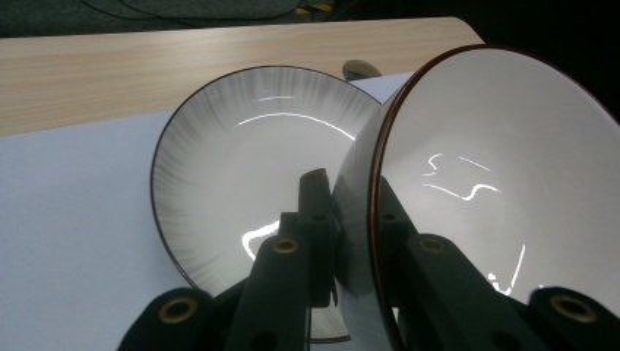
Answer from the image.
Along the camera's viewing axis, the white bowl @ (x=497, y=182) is 5 in out.
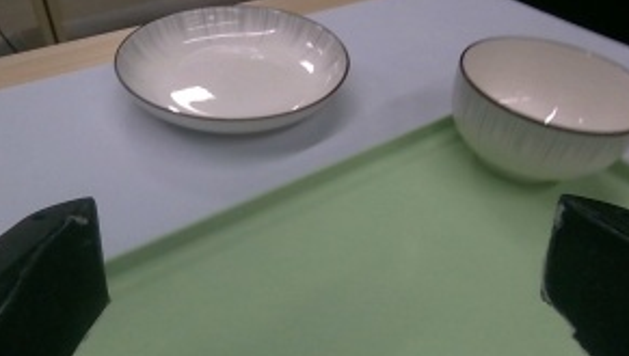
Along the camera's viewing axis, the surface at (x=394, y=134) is 14 in out.
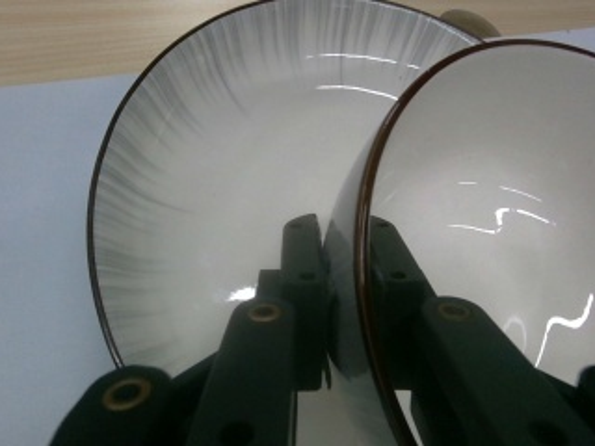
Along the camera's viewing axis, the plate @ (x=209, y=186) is 5 in out.
